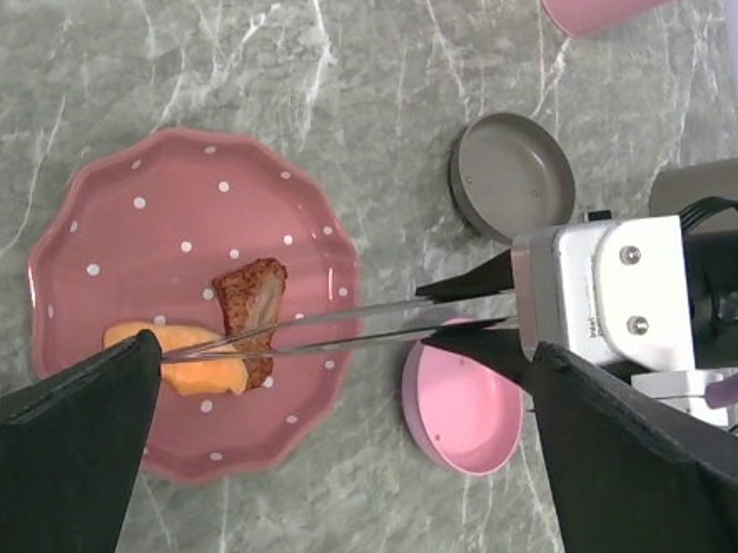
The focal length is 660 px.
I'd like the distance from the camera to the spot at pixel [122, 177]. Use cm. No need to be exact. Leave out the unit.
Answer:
35
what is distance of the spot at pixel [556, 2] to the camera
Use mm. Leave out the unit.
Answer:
593
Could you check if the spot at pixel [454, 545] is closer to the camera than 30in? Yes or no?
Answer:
Yes
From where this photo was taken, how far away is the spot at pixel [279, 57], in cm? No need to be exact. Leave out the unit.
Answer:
43
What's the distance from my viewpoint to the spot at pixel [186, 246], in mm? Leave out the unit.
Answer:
372
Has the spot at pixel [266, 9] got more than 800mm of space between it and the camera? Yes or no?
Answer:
No
